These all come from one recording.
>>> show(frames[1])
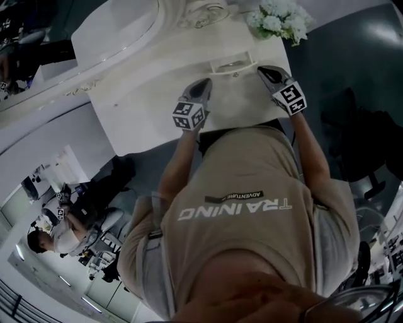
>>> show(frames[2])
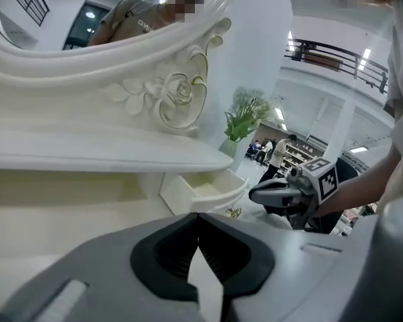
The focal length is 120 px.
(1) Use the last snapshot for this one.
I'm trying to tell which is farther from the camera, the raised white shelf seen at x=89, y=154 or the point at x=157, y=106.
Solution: the point at x=157, y=106
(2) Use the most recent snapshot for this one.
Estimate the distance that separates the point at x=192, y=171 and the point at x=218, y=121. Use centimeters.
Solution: 25.4 cm
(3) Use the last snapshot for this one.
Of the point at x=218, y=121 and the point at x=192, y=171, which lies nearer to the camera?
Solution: the point at x=192, y=171
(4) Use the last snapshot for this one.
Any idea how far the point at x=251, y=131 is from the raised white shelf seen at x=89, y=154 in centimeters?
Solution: 35.1 cm
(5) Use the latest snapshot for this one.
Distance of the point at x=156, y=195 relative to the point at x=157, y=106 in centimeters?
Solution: 16.6 cm
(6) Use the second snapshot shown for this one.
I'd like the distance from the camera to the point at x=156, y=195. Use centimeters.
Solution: 18.1 cm
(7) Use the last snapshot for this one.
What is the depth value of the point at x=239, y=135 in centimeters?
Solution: 31.7 cm
